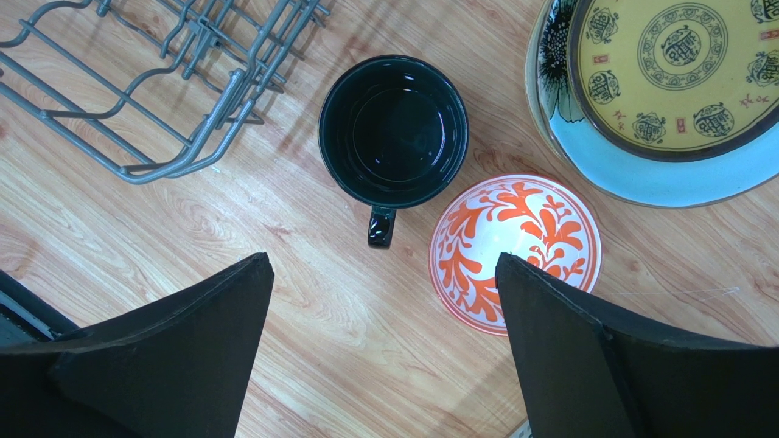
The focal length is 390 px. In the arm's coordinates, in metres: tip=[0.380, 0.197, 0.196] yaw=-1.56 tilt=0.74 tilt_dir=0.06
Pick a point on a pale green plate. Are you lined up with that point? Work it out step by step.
Pale green plate: at (640, 182)
Where the gripper would land if lowered straight down: (393, 220)
Error right in the image ~ 0.172 m
Error up in the image ~ 0.021 m
Image right, in the arm's axes = (cos(yaw), sin(yaw)) = (cos(-1.56), sin(-1.56)) = (0.011, -1.000)
Image up, in the arm's axes = (-sin(yaw), cos(yaw)) = (1.000, 0.011)
Move = error right * image right + error up * image up = 0.172 * (0.011, -1.000) + 0.021 * (1.000, 0.011) = (0.023, -0.172) m
Goal = tip + move = (0.380, 0.197) + (0.023, -0.172) = (0.403, 0.025) m
Distance to move = sqrt(0.023**2 + (-0.172)**2) = 0.174 m
Lined up (within 0.02 m)? 0.174 >= 0.02, so no
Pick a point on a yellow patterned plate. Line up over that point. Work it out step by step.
Yellow patterned plate: at (677, 64)
Where the gripper would land if lowered straight down: (393, 220)
Error right in the image ~ 0.191 m
Error up in the image ~ 0.101 m
Image right, in the arm's axes = (cos(yaw), sin(yaw)) = (cos(-1.56), sin(-1.56)) = (0.011, -1.000)
Image up, in the arm's axes = (-sin(yaw), cos(yaw)) = (1.000, 0.011)
Move = error right * image right + error up * image up = 0.191 * (0.011, -1.000) + 0.101 * (1.000, 0.011) = (0.103, -0.190) m
Goal = tip + move = (0.380, 0.197) + (0.103, -0.190) = (0.483, 0.007) m
Distance to move = sqrt(0.103**2 + (-0.190)**2) = 0.216 m
Lined up to begin with (within 0.02 m)? 0.216 >= 0.02, so no
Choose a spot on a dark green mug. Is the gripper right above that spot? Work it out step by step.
Dark green mug: at (393, 131)
Where the gripper would land if lowered straight down: (393, 220)
Error right in the image ~ -0.001 m
Error up in the image ~ 0.061 m
Image right, in the arm's axes = (cos(yaw), sin(yaw)) = (cos(-1.56), sin(-1.56)) = (0.011, -1.000)
Image up, in the arm's axes = (-sin(yaw), cos(yaw)) = (1.000, 0.011)
Move = error right * image right + error up * image up = -0.001 * (0.011, -1.000) + 0.061 * (1.000, 0.011) = (0.061, 0.002) m
Goal = tip + move = (0.380, 0.197) + (0.061, 0.002) = (0.441, 0.199) m
Distance to move = sqrt(0.061**2 + 0.002**2) = 0.061 m
Lined up (within 0.02 m)? 0.061 >= 0.02, so no
